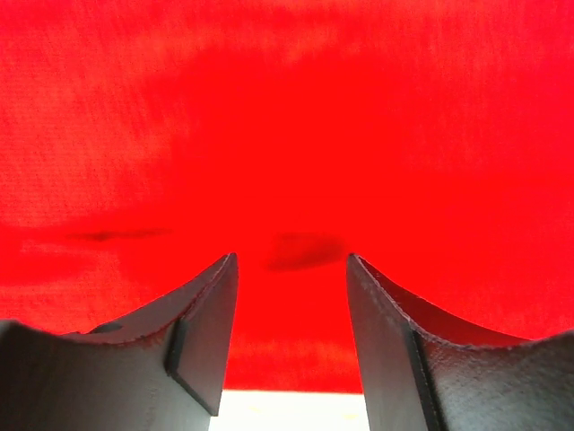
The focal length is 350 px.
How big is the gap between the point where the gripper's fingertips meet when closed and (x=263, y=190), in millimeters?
43

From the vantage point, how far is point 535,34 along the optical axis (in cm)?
14.2

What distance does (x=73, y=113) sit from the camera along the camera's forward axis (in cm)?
16.6

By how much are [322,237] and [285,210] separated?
0.076 feet

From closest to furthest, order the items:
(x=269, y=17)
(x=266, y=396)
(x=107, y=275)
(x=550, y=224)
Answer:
(x=269, y=17) < (x=550, y=224) < (x=107, y=275) < (x=266, y=396)

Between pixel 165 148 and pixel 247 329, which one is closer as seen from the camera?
pixel 165 148

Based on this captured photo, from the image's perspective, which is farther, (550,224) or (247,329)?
(247,329)

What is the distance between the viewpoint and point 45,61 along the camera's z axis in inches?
6.27

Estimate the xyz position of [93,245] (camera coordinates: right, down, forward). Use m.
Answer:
(-0.108, 0.013, 0.189)

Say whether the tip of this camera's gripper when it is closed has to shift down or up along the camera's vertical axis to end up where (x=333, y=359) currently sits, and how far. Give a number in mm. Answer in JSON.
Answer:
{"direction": "down", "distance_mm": 63}

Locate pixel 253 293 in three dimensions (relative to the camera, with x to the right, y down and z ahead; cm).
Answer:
(-2.2, 3.9, 19.4)

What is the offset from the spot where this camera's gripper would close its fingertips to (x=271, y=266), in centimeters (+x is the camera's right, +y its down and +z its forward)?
(-1.1, 0.6, 3.8)

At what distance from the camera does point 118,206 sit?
18.1 centimetres

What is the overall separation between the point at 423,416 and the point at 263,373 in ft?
0.53

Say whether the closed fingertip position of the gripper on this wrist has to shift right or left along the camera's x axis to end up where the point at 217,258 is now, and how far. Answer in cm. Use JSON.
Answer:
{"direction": "left", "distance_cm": 3.9}

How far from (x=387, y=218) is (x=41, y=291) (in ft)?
0.65

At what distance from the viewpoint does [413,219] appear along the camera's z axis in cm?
17.3

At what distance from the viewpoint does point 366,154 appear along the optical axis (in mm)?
163

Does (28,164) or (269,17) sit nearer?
(269,17)

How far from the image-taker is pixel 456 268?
0.591 ft

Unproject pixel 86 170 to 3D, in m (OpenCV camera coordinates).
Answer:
(-0.104, -0.026, 0.176)

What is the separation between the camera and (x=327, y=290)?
0.623ft

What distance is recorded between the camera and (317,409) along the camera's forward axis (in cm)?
22.0

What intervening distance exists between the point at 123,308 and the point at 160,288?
0.093ft

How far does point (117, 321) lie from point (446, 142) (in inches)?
5.76

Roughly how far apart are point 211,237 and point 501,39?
0.16 metres

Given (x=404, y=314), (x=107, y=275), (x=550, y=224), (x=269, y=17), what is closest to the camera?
(x=404, y=314)
